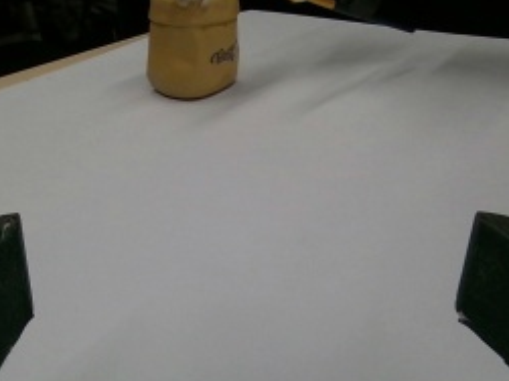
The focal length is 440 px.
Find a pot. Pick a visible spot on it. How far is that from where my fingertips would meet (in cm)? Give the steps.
Where the fingertips would meet: pixel (252, 235), depth ≈ 11.2 cm
Pot: pixel (195, 37), depth ≈ 35.1 cm
Ahead = object depth - fingertip depth = 35.1 - 11.2 = 23.9 cm
Right of the fingertips ≈ -2.4 cm
Down from the fingertips ≈ -15.4 cm
Straight-line distance = sqrt(ahead^2 + right^2 + down^2) = sqrt(23.9^2 + (-2.4)^2 + (-15.4)^2) = 28.5 cm
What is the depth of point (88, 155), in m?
0.308
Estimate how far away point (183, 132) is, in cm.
33.2
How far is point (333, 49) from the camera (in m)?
0.495
